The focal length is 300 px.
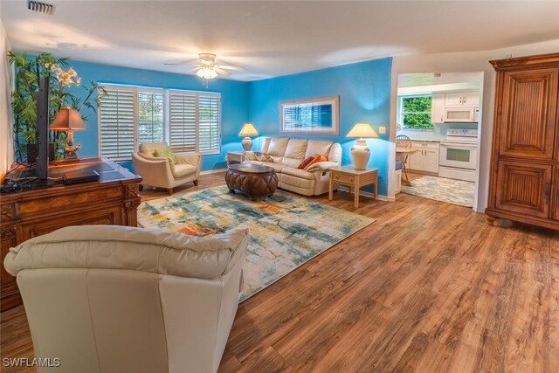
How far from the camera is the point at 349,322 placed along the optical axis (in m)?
2.05

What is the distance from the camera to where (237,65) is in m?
5.62

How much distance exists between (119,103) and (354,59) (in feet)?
15.0

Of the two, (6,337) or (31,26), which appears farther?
(31,26)

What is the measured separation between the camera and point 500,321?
2.07 m

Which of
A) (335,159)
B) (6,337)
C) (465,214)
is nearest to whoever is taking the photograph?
(6,337)

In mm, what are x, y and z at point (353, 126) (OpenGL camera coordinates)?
(1386, 1131, -5672)

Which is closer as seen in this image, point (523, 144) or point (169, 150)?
point (523, 144)

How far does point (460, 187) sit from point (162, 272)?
22.0 ft

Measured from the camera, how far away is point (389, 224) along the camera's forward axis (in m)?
4.00

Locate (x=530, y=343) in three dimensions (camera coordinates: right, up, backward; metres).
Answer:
(1.54, -0.97, -1.86)

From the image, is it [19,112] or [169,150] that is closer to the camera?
[19,112]

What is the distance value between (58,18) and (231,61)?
2.59 meters

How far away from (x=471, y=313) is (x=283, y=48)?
386 centimetres

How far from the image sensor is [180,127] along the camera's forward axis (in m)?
6.96

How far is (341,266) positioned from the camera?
2.84 metres

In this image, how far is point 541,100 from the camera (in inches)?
134

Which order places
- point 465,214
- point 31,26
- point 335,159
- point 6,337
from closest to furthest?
point 6,337 < point 31,26 < point 465,214 < point 335,159

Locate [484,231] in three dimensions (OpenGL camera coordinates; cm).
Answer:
(254, -56, -375)

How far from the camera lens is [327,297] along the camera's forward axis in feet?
7.68

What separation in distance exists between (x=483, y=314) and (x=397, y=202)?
10.3ft

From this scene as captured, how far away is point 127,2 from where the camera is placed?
2.74m

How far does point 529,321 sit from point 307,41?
3682mm
